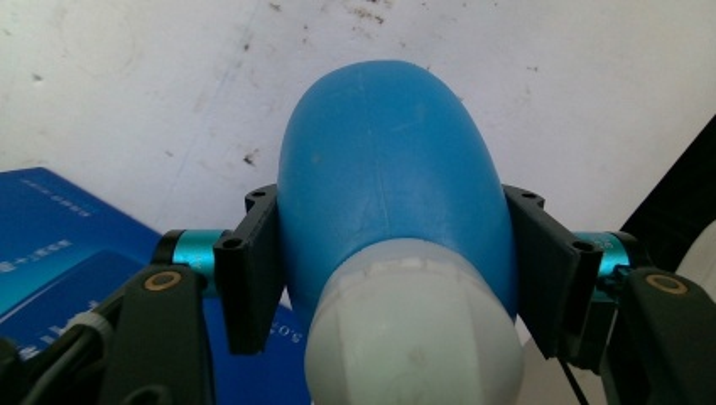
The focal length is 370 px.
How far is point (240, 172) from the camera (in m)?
0.27
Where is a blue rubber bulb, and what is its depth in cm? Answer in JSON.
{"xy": [389, 176], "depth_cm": 8.3}
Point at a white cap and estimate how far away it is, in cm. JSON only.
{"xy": [414, 341], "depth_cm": 5.5}
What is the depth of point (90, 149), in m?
0.27
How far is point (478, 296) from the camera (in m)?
0.06
